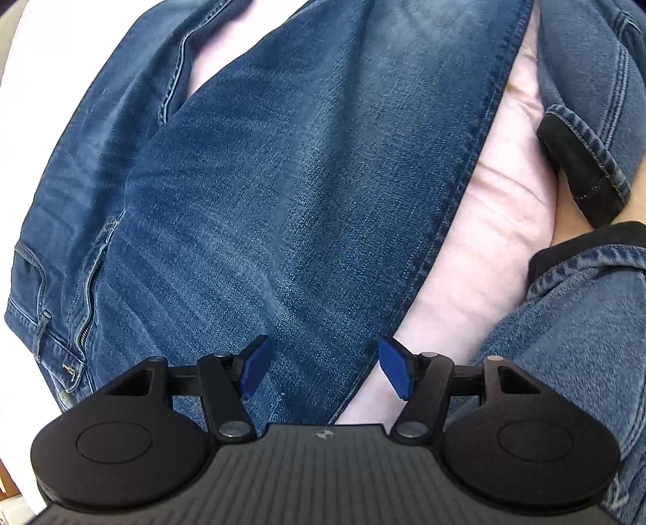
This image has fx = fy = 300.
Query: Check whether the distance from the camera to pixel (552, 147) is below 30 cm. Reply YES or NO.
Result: YES.
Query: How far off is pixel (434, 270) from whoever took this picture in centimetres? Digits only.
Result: 18.3
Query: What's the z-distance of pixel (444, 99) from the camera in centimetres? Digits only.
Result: 17.9
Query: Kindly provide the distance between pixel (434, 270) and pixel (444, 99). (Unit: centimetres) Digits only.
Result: 12.5
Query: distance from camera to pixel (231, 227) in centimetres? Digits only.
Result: 18.7
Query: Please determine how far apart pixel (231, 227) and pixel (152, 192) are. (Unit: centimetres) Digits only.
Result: 7.9
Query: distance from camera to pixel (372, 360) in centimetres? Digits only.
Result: 17.5
